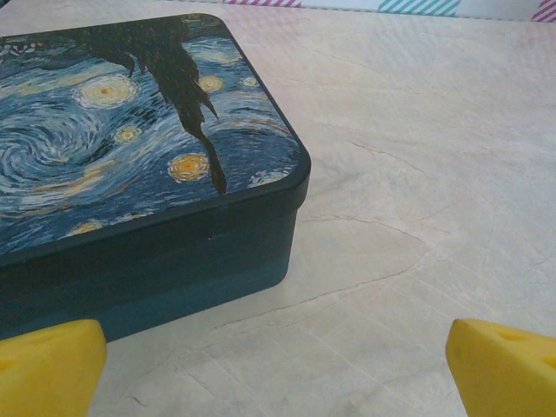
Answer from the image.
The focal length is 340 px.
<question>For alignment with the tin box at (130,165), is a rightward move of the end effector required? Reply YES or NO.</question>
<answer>NO</answer>
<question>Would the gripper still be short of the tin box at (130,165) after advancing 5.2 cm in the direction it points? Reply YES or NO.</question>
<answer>NO</answer>
